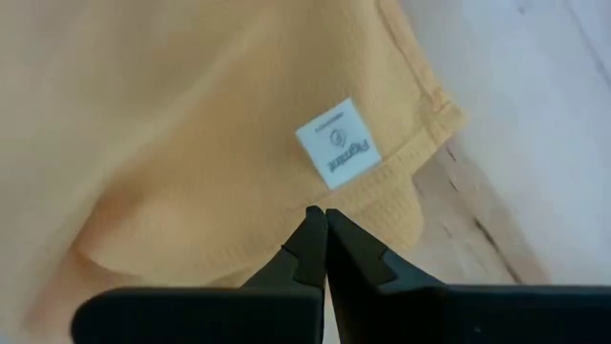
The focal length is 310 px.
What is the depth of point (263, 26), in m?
0.146
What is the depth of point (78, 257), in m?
0.147
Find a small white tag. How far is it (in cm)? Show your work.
Pixel: (336, 139)
Endpoints: (322, 115), (357, 174)
Size in pixels = sqrt((357 - 322)**2 + (174 - 115)**2) = 69 px
True size ~ 3.3 cm
Depth = focal length * true size / size in pixels = 310 * 3.3 / 69 = 14.8 cm
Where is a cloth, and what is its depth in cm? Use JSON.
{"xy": [162, 91], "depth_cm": 14.8}
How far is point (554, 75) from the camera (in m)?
0.163
